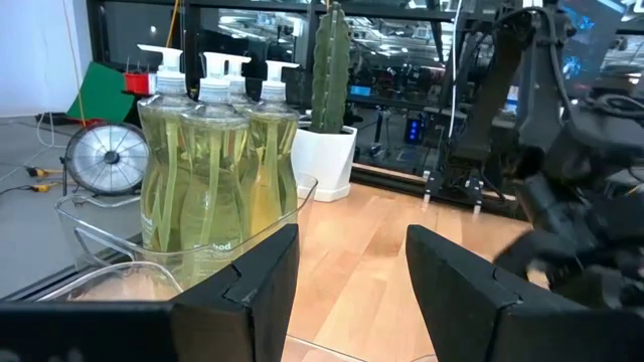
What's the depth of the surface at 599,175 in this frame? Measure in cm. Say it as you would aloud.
thirty centimetres

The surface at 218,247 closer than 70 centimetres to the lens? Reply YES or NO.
YES

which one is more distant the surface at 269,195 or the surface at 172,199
the surface at 269,195

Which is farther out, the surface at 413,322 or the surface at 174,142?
the surface at 413,322

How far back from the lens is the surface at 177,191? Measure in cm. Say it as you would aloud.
thirty-three centimetres

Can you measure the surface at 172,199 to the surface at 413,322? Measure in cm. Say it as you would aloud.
twenty-nine centimetres

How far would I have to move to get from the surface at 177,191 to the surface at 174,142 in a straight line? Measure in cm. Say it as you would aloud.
five centimetres

